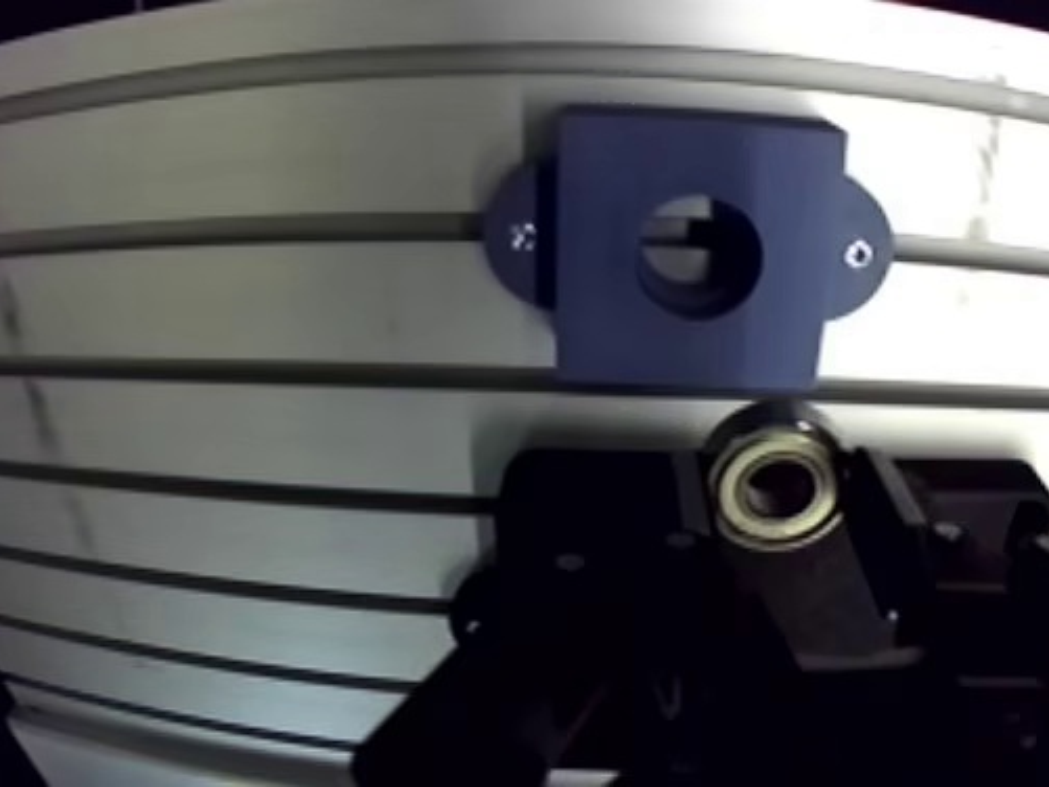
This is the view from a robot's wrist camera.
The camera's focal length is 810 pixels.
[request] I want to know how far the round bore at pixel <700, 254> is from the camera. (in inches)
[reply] Approximately 9.3 inches.
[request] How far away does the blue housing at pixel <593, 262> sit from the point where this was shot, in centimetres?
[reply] Approximately 21.2 centimetres.
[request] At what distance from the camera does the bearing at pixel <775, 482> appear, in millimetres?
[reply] Approximately 179 millimetres.
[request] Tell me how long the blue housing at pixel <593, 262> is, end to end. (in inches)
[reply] Approximately 4.7 inches.
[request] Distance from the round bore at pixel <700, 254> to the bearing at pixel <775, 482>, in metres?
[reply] Approximately 0.085 metres.
